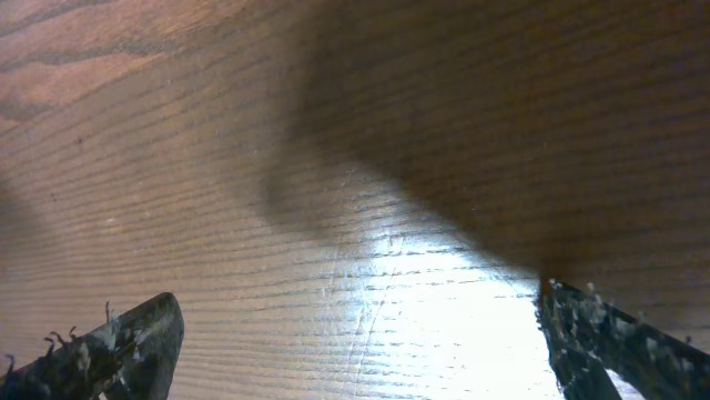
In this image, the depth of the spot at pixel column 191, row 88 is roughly 13 cm.
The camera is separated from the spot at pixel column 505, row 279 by 10 cm.
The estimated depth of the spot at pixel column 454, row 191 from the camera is 10 cm.
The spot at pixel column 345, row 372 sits 13 cm from the camera.
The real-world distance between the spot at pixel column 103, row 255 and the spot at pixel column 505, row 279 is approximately 17 cm.
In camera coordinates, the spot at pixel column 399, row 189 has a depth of 11 cm.
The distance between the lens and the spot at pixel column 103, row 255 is 17 cm.
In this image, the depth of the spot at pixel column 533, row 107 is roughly 9 cm.
